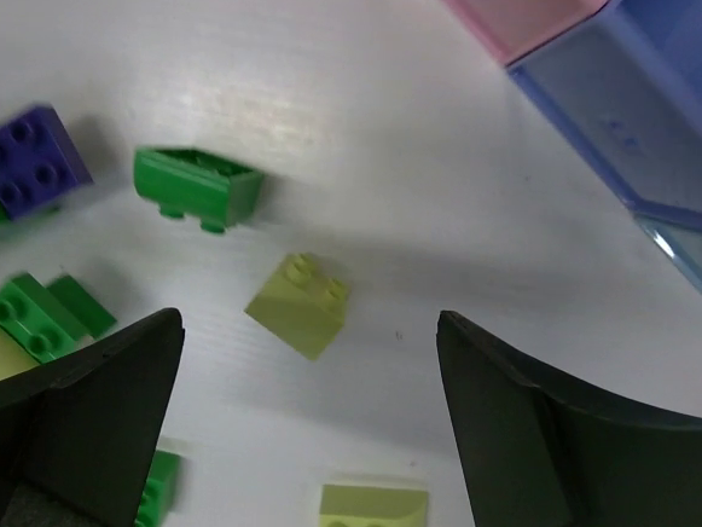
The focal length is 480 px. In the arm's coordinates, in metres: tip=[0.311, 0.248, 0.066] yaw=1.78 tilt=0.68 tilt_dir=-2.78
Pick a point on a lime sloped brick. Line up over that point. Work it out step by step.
Lime sloped brick: at (297, 303)
Where the gripper would land: (316, 302)
Gap right in the picture ≈ -0.007 m
Gap up in the picture ≈ -0.001 m
Picture right, in the arm's axes = (cos(yaw), sin(yaw)) = (cos(1.78), sin(1.78)) = (-0.208, 0.978)
Picture up, in the arm's axes = (-sin(yaw), cos(yaw)) = (-0.978, -0.208)
Move = gap right × picture right + gap up × picture up = -0.007 × (-0.208, 0.978) + (-0.001) × (-0.978, -0.208) = (0.002, -0.007) m
Target = tip + move = (0.311, 0.248) + (0.002, -0.007) = (0.313, 0.241) m
Distance to move = √(0.002² + (-0.007)²) = 0.007 m
Lined up already (within 0.02 m)? 0.007 < 0.02, so yes
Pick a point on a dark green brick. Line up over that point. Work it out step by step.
Dark green brick: at (198, 187)
Where the gripper would land: (316, 302)
Gap right in the picture ≈ -0.034 m
Gap up in the picture ≈ 0.041 m
Picture right, in the arm's axes = (cos(yaw), sin(yaw)) = (cos(1.78), sin(1.78)) = (-0.208, 0.978)
Picture up, in the arm's axes = (-sin(yaw), cos(yaw)) = (-0.978, -0.208)
Move = gap right × picture right + gap up × picture up = -0.034 × (-0.208, 0.978) + 0.041 × (-0.978, -0.208) = (-0.033, -0.042) m
Target = tip + move = (0.311, 0.248) + (-0.033, -0.042) = (0.278, 0.206) m
Distance to move = √((-0.033)² + (-0.042)²) = 0.053 m
Lined up already (within 0.02 m)? 0.053 ≥ 0.02, so no
